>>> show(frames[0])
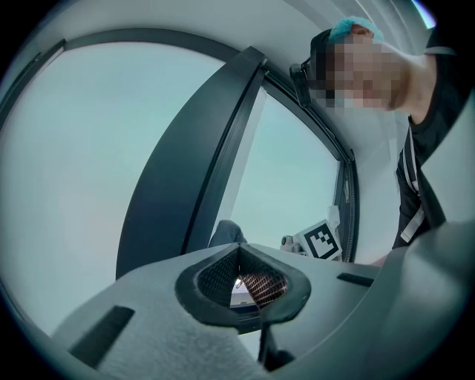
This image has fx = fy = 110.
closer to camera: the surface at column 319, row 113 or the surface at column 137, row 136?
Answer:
Should be the surface at column 137, row 136.
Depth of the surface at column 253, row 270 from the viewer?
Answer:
About 81 mm from the camera.
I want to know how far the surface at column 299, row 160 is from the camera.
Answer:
The depth is 494 mm.
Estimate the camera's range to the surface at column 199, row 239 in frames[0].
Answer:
The surface at column 199, row 239 in frames[0] sits about 156 mm away.
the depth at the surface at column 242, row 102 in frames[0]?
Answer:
Somewhere near 228 mm.
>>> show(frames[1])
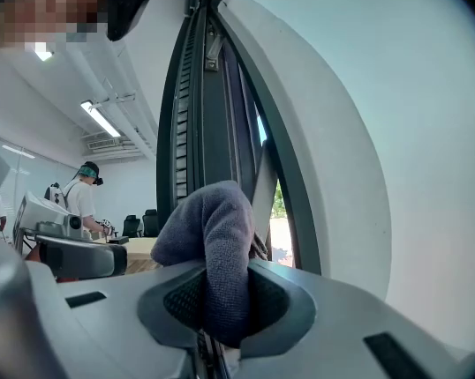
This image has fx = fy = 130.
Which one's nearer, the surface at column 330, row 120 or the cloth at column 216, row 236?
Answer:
The cloth at column 216, row 236 is in front.
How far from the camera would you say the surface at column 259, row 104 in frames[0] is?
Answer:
Its depth is about 406 mm.
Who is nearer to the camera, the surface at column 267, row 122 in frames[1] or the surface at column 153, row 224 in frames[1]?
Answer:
The surface at column 267, row 122 in frames[1] is the nearer one.
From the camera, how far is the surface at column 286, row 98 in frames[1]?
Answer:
The depth is 164 mm.
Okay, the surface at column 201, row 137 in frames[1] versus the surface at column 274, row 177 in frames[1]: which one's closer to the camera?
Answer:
The surface at column 201, row 137 in frames[1] is in front.
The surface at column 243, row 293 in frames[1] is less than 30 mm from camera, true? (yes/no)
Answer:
No.
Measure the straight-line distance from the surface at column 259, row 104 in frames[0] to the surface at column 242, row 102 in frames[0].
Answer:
The distance is about 249 mm.
